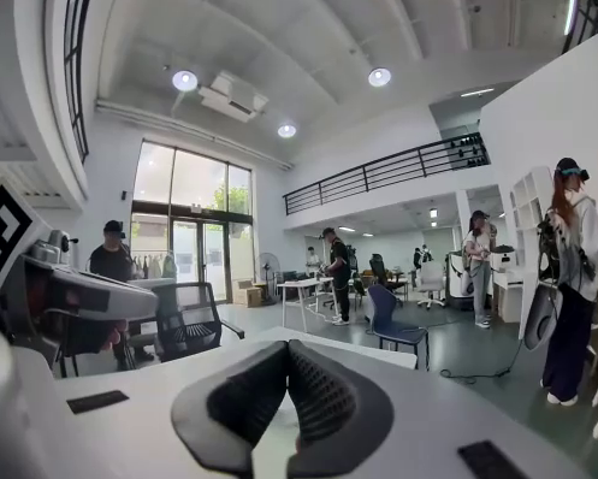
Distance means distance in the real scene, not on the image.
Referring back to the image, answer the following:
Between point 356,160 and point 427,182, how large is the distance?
2327 mm

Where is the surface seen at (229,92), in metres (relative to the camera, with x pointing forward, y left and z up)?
(3.838, 1.745, 3.850)

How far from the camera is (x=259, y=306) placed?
530.5 cm

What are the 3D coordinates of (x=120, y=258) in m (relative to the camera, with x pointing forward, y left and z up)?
(1.597, 2.091, -0.193)

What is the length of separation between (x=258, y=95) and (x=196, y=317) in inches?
223.55

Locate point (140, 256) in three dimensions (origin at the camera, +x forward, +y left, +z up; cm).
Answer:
(354.5, 386.8, -38.3)

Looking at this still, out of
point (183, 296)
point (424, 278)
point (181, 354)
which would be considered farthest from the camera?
point (424, 278)

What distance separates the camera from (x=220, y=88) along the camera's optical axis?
3962 millimetres

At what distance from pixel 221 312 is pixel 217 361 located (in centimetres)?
462.0

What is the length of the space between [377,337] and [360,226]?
5.534 metres

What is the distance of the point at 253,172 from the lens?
21.972 feet

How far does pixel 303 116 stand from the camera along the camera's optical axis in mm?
6129

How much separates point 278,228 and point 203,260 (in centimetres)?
305.0

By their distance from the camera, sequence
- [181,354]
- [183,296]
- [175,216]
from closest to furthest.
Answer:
[181,354], [183,296], [175,216]

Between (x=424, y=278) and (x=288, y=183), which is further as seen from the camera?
(x=288, y=183)

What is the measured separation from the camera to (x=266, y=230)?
663.2cm

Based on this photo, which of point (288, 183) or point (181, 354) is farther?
point (288, 183)

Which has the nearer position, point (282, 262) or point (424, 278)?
point (424, 278)

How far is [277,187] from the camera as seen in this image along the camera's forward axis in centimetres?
737.0

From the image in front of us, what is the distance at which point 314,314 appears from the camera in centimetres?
394.1

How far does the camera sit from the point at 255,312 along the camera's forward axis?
4.621 meters

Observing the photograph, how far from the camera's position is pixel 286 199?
24.691 feet

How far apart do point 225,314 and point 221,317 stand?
0.231 metres
